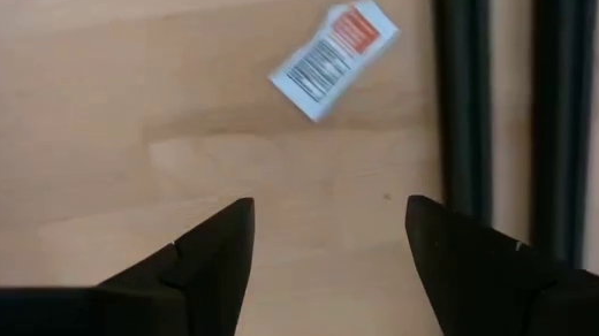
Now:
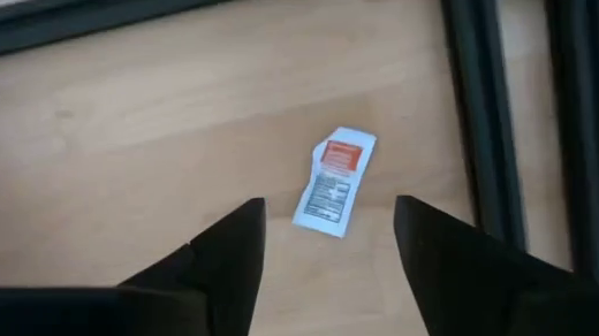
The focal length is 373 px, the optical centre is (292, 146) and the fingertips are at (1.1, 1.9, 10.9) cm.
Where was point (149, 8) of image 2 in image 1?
out of view
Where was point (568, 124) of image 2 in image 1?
[545, 54]
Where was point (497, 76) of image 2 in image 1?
out of view
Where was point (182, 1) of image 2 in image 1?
out of view
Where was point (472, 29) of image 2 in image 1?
out of view
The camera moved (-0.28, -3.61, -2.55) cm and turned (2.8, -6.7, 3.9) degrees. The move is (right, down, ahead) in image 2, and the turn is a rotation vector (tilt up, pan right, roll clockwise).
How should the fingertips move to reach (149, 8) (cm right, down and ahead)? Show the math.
Match in image 1: out of view, so can't triangulate
Estimated depth: about 18.7 cm
Right of the camera: about -7.3 cm
Down from the camera: about -7.0 cm
From the fingertips = (right, down, depth) - fingertips = (-7.3, -7.0, 18.7) - (1.1, 1.9, 10.9) = (-8.4, -8.9, 7.8) cm
Would closing now pinch that exact spot? no
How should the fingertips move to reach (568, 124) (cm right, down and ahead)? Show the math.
Match in image 1: (545, 54)
Lens distortion: small
Corrected for the turn = (545, 54) rotated by (-2.8, 6.7, -3.9) degrees = (604, 46)
Shift in y = 46 - 124 = -78 px
Pixels from centre = 46 - 146 = -100 px
Depth = (focal length * move down - pixels from centre * move ahead) / shift = (373 * (-3.61) - (-100) * (-2.55)) / (-78) = (-1346.53 - 255) / (-78) = -1601.53 / (-78) = 20.5 cm
Right of the camera = (x - centre x) * depth / focal length = (568 - 292) * 20.5 / 373 = 15.2 cm
Down from the camera = (y - centre y) * depth / focal length = (124 - 146) * 20.5 / 373 = -1.2 cm
From the fingertips = (right, down, depth) - fingertips = (15.2, -1.2, 20.5) - (1.1, 1.9, 10.9) = (14.1, -3.1, 9.6) cm
Would closing now pinch that exact spot? no
